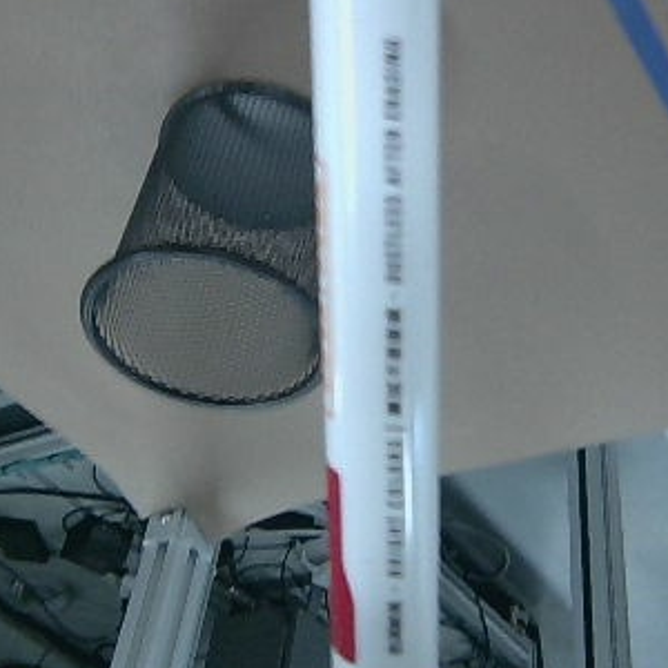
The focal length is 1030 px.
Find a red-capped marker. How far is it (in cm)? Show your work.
Position in the image: (375, 272)
Edges: (319, 285), (439, 285)
Size in pixels = 439 - 319 = 120 px
Physical size ≈ 1.4 cm
Depth = focal length × physical size / size in pixels = 1030 × 1.4 / 120 = 12.0 cm
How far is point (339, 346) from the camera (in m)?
0.12
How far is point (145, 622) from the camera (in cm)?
60.8
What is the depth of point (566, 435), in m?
0.54
